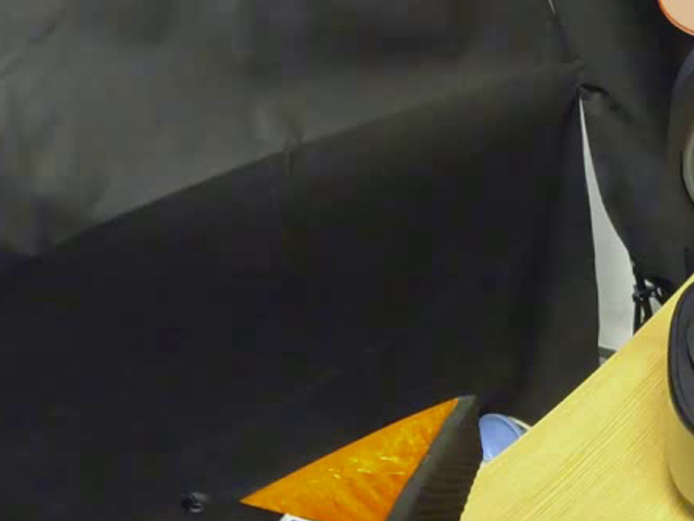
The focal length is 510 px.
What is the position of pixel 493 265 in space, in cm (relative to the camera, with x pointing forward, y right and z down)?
(95.7, 28.6, 1.1)

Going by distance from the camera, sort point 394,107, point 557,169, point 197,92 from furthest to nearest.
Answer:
point 557,169
point 394,107
point 197,92

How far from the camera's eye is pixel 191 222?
2.110ft

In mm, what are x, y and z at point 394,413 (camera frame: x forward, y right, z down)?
(895, 65, 314)

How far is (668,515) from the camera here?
311 millimetres

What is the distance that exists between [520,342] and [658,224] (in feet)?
1.514

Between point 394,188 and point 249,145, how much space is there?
0.249m

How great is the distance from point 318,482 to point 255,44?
0.667 meters

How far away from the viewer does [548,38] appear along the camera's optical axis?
0.921 m

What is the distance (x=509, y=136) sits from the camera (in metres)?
0.886

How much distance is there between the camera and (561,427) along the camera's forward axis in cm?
45.9

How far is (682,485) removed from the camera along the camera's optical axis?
0.944 ft

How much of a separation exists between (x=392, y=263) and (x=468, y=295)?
8.07 inches

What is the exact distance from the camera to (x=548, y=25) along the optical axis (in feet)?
3.020

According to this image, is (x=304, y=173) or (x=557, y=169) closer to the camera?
(x=304, y=173)

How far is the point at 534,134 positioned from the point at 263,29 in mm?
585

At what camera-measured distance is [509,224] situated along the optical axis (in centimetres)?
95.3

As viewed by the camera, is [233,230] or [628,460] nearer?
[628,460]

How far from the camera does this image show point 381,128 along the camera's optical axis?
0.747 metres

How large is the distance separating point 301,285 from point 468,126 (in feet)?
1.372

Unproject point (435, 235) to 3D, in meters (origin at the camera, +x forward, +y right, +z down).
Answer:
(0.854, 0.152, -0.049)

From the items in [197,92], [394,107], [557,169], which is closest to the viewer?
[197,92]

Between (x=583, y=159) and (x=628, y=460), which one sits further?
(x=583, y=159)
